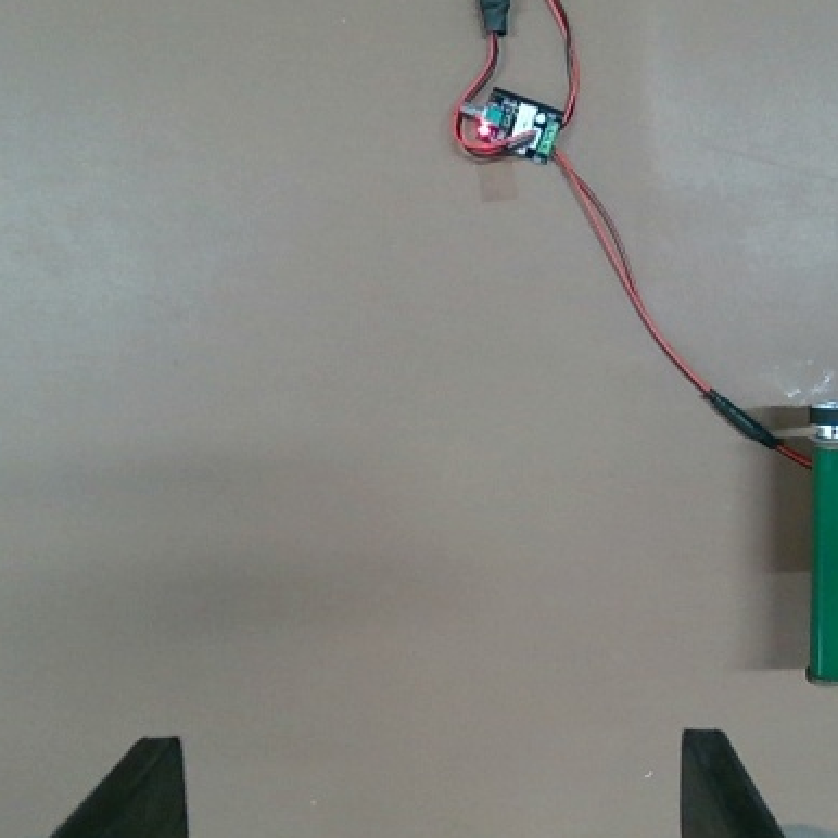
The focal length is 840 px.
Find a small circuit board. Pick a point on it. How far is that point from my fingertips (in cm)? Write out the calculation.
Where the fingertips would meet: at (438, 753), depth ≈ 16.4 cm
Small circuit board: at (511, 116), depth ≈ 54.0 cm
Forward = object depth - fingertip depth = 54.0 - 16.4 = 37.6 cm
Right of the fingertips ≈ 2.3 cm
Down from the fingertips ≈ -26.7 cm
Straight-line distance = sqrt(forward^2 + right^2 + down^2) = sqrt(37.6^2 + 2.3^2 + (-26.7)^2) = 46.2 cm
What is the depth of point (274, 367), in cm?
57.8
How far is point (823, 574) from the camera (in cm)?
51.9
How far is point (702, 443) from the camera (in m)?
0.578
